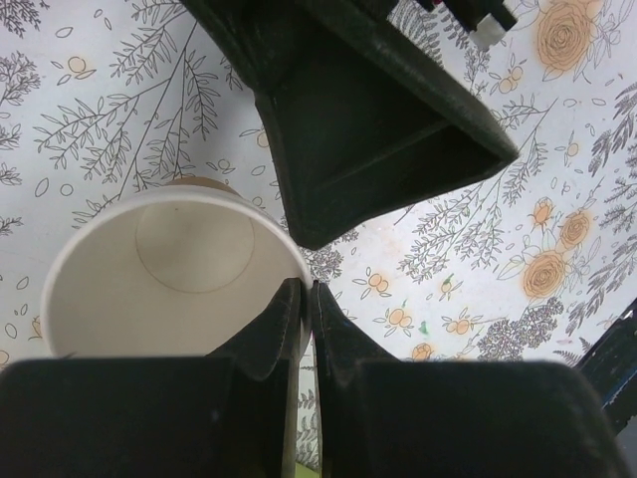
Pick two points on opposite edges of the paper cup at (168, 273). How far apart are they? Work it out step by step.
True size ≈ 8.4 cm
Edge pixels: (50, 350), (263, 213)
Size in the image = √((263 − 50)² + (350 − 213)²) = 253 px
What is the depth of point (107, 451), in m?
0.029
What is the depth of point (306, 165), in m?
0.110
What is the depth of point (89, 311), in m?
0.145
